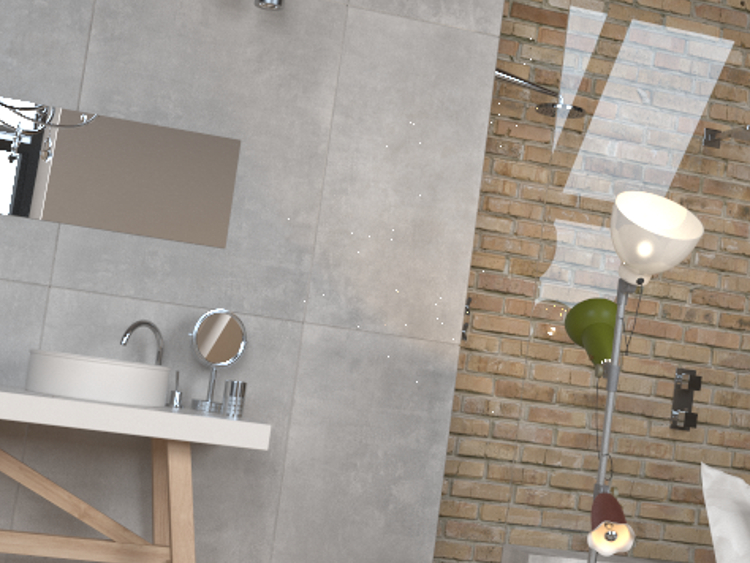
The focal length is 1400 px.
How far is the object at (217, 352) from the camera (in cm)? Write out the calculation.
Endpoints: (209, 311), (213, 411)
True span ≈ 33.5 cm
Apparent span = √((213 − 209)² + (411 − 311)²) = 100 px
Distance from the camera = focal length × true span / apparent span = 1400 × 33.5 / 100 = 469.0 cm
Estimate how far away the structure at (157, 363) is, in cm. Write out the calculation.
Endpoints: (123, 333), (166, 402)
True span ≈ 26.5 cm
Apparent span = √((166 − 123)² + (402 − 333)²) = 81 px
Distance from the camera = focal length × true span / apparent span = 1400 × 26.5 / 81 = 458.0 cm
